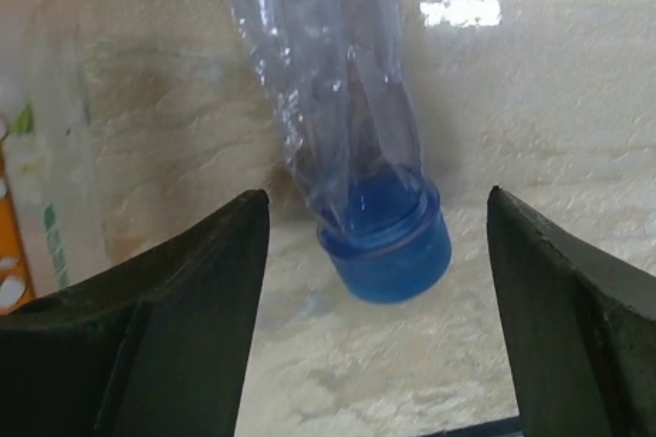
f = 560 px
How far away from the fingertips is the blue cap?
0.5 inches
